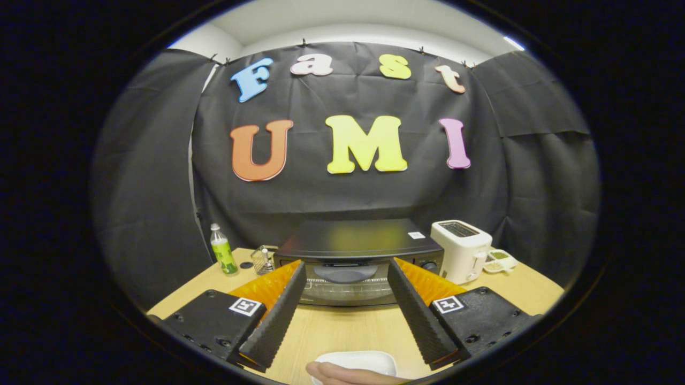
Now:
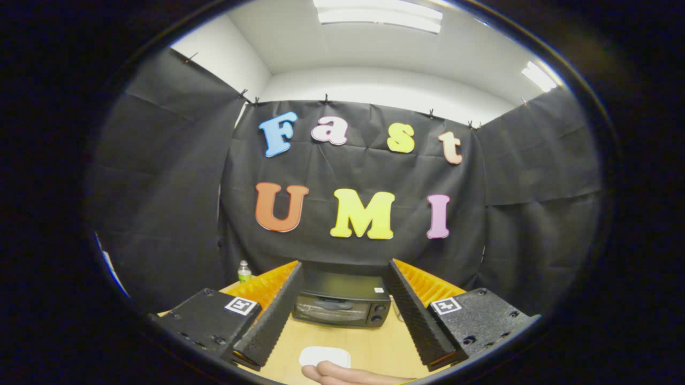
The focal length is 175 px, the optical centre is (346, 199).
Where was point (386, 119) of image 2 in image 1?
[374, 52]
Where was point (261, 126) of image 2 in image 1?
[233, 77]
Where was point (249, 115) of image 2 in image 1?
[220, 74]
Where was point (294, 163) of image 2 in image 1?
[273, 100]
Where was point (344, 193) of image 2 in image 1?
[338, 121]
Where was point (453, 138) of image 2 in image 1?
[450, 71]
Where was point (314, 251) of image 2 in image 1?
[310, 198]
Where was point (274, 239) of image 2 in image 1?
[258, 192]
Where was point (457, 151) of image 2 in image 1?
[458, 82]
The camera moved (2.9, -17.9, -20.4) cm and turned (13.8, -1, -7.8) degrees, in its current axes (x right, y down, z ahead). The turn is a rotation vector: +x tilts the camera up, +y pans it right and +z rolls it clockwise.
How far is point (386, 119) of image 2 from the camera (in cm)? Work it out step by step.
In image 1: (374, 52)
Lens distortion: too large to triangulate
Depth: about 111.7 cm
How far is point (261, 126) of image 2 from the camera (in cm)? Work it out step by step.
In image 1: (233, 77)
Lens distortion: too large to triangulate
Depth: about 105.2 cm
